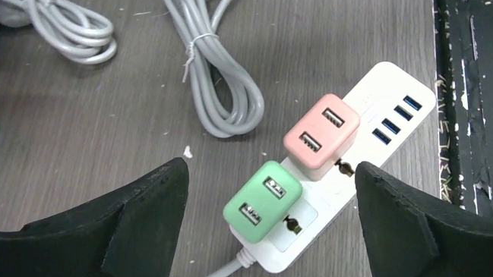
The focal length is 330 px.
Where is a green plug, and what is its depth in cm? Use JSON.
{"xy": [257, 207], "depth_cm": 16.6}
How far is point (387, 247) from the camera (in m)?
0.106
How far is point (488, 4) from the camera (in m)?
0.260
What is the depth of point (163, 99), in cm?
28.4
